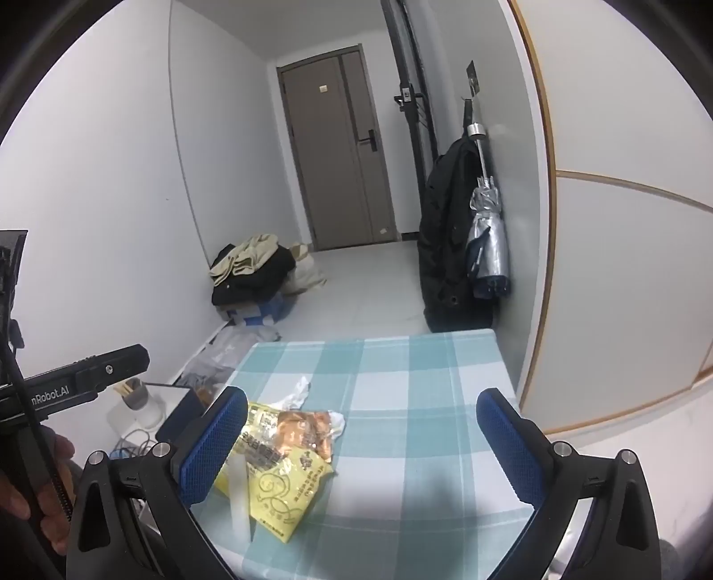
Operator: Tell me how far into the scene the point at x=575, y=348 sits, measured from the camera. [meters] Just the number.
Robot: 0.382
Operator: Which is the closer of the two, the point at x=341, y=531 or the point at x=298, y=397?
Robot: point at x=341, y=531
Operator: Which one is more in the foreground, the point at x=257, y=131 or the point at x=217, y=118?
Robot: point at x=217, y=118
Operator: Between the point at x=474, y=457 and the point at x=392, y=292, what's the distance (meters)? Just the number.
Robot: 1.391
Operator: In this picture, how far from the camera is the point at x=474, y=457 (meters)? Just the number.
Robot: 0.242
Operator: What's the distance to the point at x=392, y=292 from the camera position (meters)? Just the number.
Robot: 1.608
